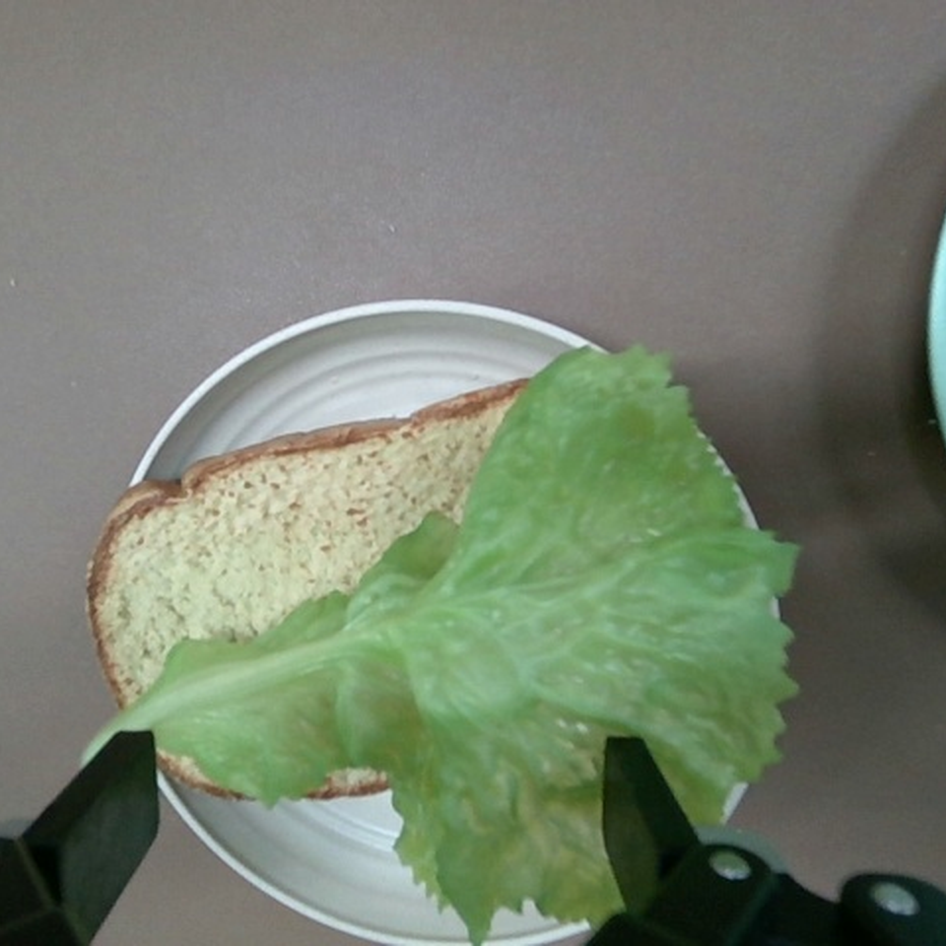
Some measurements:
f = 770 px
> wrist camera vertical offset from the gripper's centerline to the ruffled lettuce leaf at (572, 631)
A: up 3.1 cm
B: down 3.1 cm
A: up 3.1 cm
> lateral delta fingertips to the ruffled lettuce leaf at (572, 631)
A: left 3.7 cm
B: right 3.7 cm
B: right 3.7 cm
